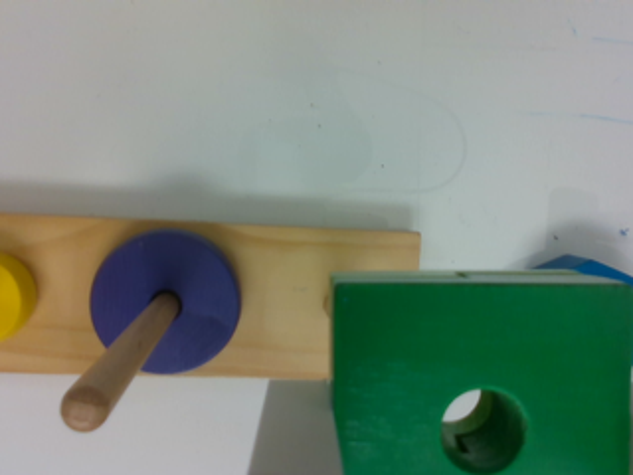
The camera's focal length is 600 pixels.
### What's the depth of the surface at (x=48, y=268) in this frame, in millimeters? Leave out the unit.
326

### The surface at (x=477, y=242): less than 170 millimeters from camera? Return a boolean.
False

### How far is it from the surface at (x=477, y=242) over to the surface at (x=289, y=80), in millimeters? Leave out the unit.
147

### Please report the distance between the lens and the surface at (x=289, y=80). Use millimeters. Leave out the unit.
349

### Say the depth of the surface at (x=8, y=16). Use millimeters. Leave out the unit.
334

### Quick one: depth of the surface at (x=90, y=436), in millimeters? Leave out the unit.
356

### The surface at (x=113, y=44) from the surface at (x=8, y=16), distance, in millimeters? Leave out the unit.
58

### Depth estimate for the surface at (x=323, y=309), please. Use millimeters. Leave out the unit.
340

